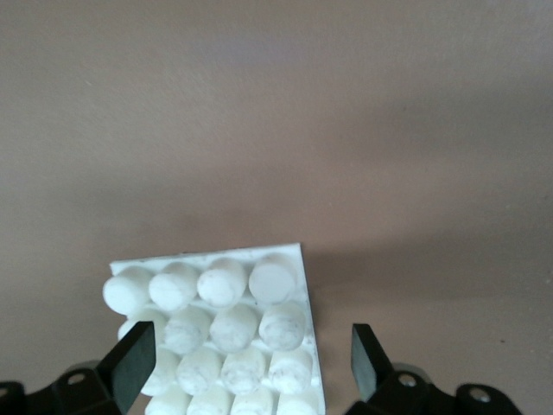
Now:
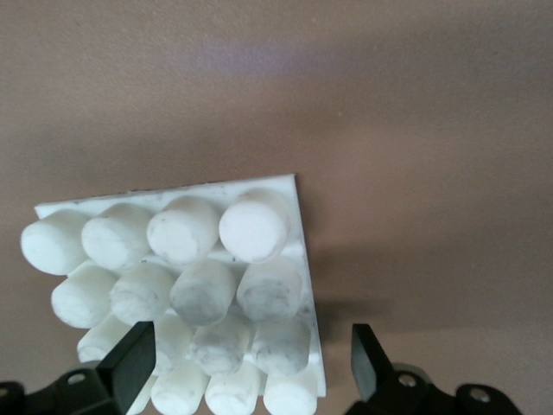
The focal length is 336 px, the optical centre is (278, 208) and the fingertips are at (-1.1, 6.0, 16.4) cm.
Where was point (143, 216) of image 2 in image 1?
[194, 272]
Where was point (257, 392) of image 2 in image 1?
[271, 410]
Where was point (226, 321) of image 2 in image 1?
[250, 350]
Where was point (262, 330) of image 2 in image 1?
[276, 356]
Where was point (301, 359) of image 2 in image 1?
[306, 379]
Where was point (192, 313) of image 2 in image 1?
[226, 343]
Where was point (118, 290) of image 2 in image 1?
[172, 326]
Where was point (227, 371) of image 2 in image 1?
[249, 390]
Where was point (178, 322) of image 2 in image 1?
[212, 352]
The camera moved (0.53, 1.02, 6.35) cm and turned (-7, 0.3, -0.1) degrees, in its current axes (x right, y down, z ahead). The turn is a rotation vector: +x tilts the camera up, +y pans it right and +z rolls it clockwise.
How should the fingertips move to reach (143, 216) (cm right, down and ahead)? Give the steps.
In image 1: (194, 272)
Lens distortion: small
Corrected for the turn = (194, 272) rotated by (7, -0.3, 0.1) degrees = (193, 230)
Shift in x = 193 - 143 = 50 px
Pixels from centre = 193 - 278 = -85 px
Depth = (focal length * move right - pixels from centre * move ahead) / shift = (336 * 0.53 - (-85) * 6.35) / 50 = (178.08 - (-539.75)) / 50 = 717.83 / 50 = 14.4 cm
Right of the camera = (x - centre x) * depth / focal length = (143 - 278) * 14.4 / 336 = -5.8 cm
Down from the camera = (y - centre y) * depth / focal length = (216 - 208) * 14.4 / 336 = 0.3 cm
Offset = (right, down, depth) - fingertips = (-5.8, 0.3, 14.4) - (-1.1, 6.0, 16.4) = (-4.7, -5.7, -2.0) cm
Is that point where the fingertips would close? no
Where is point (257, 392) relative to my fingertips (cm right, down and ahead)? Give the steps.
In image 1: (271, 410)
Lens distortion: small
Corrected for the turn = (271, 410) rotated by (7, -0.3, 0.1) degrees = (269, 358)
Shift in y = 358 - 392 = -34 px
Pixels from centre = 358 - 208 = 150 px
Depth = (focal length * move down - pixels from centre * move ahead) / shift = (336 * 1.02 - 150 * 6.35) / (-34) = (342.72 - 952.5) / (-34) = -609.78 / (-34) = 17.9 cm
Right of the camera = (x - centre x) * depth / focal length = (257 - 278) * 17.9 / 336 = -1.1 cm
Down from the camera = (y - centre y) * depth / focal length = (392 - 208) * 17.9 / 336 = 9.8 cm
Offset = (right, down, depth) - fingertips = (-1.1, 9.8, 17.9) - (-1.1, 6.0, 16.4) = (0.0, 3.8, 1.5) cm
Is that point where the fingertips would close? no
